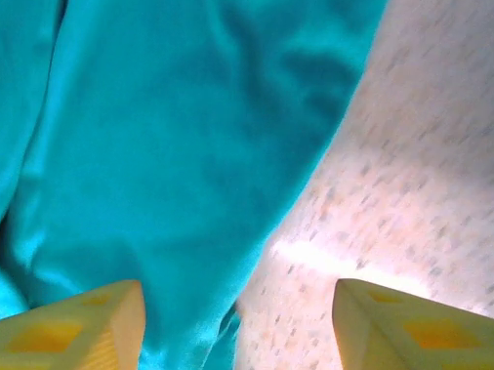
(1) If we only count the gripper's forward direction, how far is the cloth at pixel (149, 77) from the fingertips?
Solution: Roughly 87 mm.
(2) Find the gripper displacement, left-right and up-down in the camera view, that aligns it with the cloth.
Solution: 36 mm left and 32 mm up should do it.
